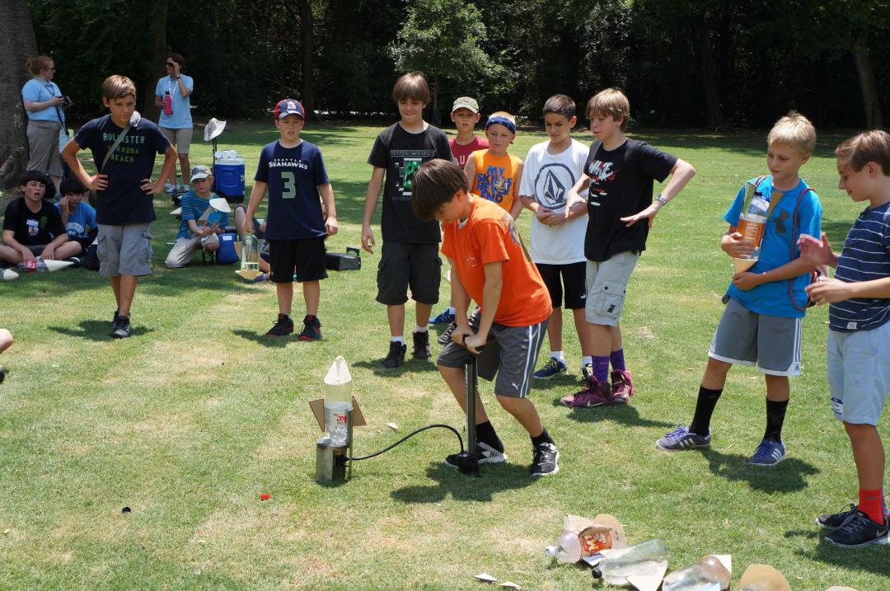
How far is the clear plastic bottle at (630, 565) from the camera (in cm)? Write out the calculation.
Opposite edges: (593, 574), (667, 553)
Physical size ≈ 32.1 cm
Size in the image = sqrt((667 - 593)^2 + (574 - 553)^2) = 77 px
Focal length ≈ 870 px
Distance from the camera = focal length * physical size / size in the image = 870 * 32.1 / 77 = 362.7 cm
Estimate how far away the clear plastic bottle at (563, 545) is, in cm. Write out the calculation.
Opposite edges: (546, 548), (581, 548)
Physical size ≈ 15.2 cm
Size in the image = 581 - 546 = 35 px
Distance from the camera = focal length * physical size / size in the image = 870 * 15.2 / 35 = 377.8 cm
